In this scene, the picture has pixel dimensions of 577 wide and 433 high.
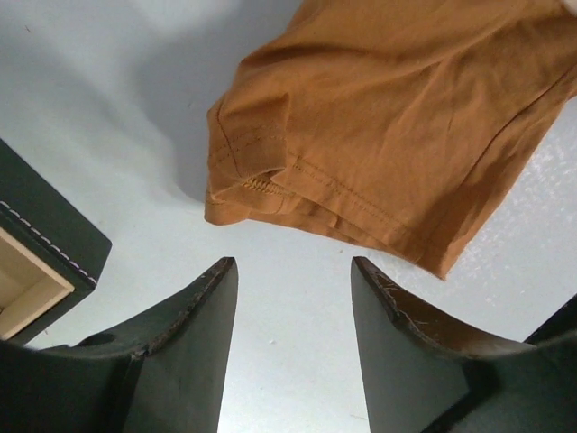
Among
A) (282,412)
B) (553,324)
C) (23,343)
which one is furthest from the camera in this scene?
(553,324)

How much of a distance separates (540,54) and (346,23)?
0.394 feet

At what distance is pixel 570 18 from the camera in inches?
8.39

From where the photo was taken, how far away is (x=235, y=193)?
18.8 centimetres

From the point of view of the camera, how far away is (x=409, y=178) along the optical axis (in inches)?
9.03

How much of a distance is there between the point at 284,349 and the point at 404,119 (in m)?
0.162

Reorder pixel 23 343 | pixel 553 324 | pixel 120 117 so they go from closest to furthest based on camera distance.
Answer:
pixel 23 343 < pixel 120 117 < pixel 553 324

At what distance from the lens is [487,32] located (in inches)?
7.80

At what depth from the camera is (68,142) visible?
0.184 metres

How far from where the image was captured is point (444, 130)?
224 mm

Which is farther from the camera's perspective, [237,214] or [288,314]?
[288,314]

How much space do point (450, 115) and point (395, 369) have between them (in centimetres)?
18.1

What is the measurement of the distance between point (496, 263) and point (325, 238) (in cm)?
13.7

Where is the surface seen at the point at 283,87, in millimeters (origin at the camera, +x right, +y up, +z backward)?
(-2, 59, -180)

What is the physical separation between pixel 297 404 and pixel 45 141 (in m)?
0.226

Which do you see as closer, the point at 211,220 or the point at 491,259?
the point at 211,220

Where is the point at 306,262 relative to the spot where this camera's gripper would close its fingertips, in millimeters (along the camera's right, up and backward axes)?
(9, -9, -88)

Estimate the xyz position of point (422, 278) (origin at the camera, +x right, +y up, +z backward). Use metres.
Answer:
(0.092, -0.043, -0.265)

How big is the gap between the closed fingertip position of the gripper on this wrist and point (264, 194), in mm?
55

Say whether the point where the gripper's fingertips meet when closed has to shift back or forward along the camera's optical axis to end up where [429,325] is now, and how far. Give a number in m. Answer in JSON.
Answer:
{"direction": "back", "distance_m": 0.068}

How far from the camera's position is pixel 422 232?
239 millimetres

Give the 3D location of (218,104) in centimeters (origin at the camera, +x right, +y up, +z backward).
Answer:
(-3.0, 4.9, -16.9)

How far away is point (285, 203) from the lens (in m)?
0.207

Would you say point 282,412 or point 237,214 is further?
point 282,412

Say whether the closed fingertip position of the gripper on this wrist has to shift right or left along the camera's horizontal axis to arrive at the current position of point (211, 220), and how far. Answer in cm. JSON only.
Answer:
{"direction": "left", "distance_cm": 4.0}

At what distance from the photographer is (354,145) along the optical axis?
0.211m

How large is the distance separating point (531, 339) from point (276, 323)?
0.225 metres
